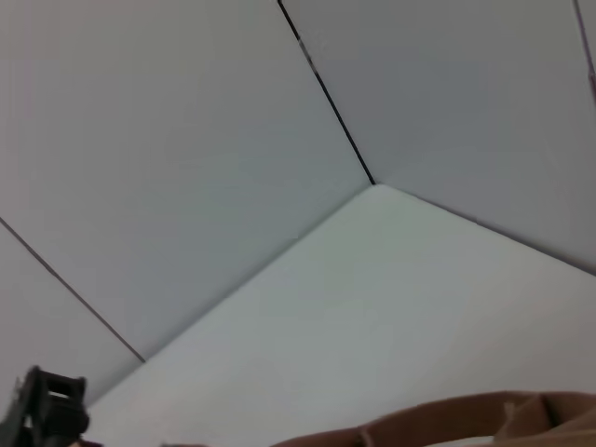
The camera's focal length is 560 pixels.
Which is at less depth: the point at (521, 130) or the point at (237, 136)?
The point at (521, 130).
Say which is more distant from the camera: the point at (430, 77) or the point at (199, 364).
The point at (199, 364).
how far is the point at (430, 77) from the point at (563, 180) in real life
Report lengths in inches.
5.8in.
Taking depth into account, what's the distance between the point at (521, 130) and the point at (199, 364), in inches?
17.8in.
Quick one: depth of the point at (189, 306), in inches?
29.9in.
Quick check: how far is the point at (426, 360) from the point at (237, 136), in inches?
14.1in.
How far does the point at (563, 180) lie from the point of view of this shot, in inches?
18.0in.
